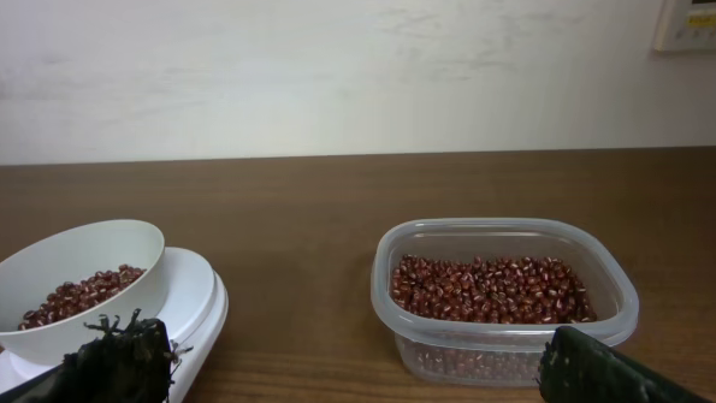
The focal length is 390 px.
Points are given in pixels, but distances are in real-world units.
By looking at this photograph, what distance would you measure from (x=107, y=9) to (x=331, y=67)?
33.3 cm

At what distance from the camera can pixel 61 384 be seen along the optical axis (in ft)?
0.208

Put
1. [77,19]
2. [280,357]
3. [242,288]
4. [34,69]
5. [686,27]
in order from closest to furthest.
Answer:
1. [280,357]
2. [242,288]
3. [686,27]
4. [77,19]
5. [34,69]

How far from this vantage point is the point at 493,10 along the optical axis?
0.518 m

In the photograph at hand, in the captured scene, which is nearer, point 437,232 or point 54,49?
point 437,232

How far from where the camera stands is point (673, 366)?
0.882 feet

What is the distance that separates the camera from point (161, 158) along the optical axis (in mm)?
668

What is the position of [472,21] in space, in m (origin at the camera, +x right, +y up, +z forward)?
(0.156, 0.246, 0.527)

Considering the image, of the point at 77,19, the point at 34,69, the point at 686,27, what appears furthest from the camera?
the point at 34,69

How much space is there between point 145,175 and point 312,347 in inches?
18.19

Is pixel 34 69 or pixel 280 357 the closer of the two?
pixel 280 357

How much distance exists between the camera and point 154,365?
88 mm

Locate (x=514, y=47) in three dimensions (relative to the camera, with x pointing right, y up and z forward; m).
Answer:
(0.218, 0.214, 0.537)

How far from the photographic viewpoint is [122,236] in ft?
1.079

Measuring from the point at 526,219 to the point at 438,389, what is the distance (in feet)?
0.473

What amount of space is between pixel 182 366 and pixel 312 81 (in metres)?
0.433

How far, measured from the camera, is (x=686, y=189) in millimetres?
472

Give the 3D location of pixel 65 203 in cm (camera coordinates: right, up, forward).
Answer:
(-41.6, -0.3, 55.6)

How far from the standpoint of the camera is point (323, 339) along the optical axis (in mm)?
313

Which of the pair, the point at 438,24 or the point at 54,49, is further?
the point at 54,49

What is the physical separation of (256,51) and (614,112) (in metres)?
0.533

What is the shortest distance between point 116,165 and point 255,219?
0.350 meters

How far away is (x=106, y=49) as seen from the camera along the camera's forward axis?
589mm
